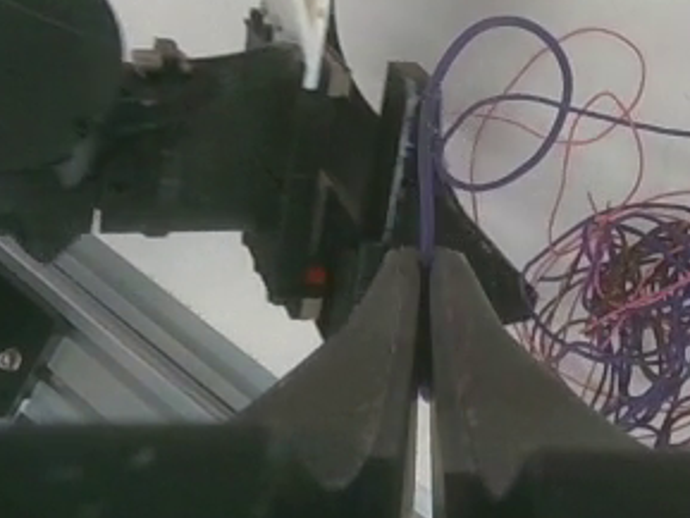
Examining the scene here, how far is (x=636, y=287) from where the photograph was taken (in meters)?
0.426

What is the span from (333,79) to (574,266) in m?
0.190

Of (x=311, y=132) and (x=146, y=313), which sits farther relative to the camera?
(x=146, y=313)

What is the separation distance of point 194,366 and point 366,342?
1.417 feet

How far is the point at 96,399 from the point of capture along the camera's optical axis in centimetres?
55.1

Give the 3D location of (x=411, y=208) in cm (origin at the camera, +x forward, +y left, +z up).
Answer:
(29.5, -2.2, 1.7)

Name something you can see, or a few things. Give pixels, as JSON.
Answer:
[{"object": "purple cable", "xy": [497, 32]}]

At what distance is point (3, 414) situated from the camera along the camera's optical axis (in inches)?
22.10

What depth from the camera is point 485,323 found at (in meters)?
0.108

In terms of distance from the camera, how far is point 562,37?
17.64 inches

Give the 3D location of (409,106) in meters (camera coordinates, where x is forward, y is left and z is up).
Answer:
(0.278, -0.020, 0.047)

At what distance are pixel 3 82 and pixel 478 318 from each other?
15.9 centimetres

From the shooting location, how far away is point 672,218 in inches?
16.66

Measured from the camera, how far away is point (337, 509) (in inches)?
1.80

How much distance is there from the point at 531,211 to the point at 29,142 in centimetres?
27.5

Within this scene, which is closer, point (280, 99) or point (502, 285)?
point (280, 99)

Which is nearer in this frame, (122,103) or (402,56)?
(122,103)

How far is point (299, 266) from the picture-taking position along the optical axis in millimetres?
313
